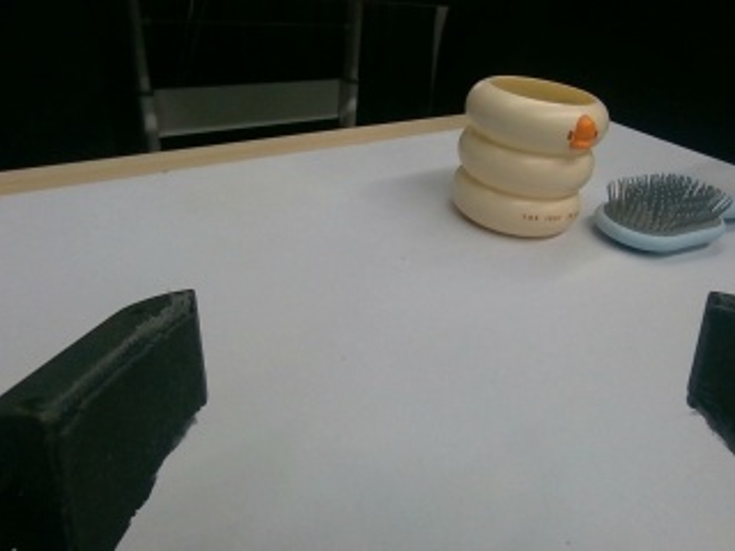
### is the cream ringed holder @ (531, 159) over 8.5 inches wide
nope

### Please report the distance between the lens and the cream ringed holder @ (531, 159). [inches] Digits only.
13.3

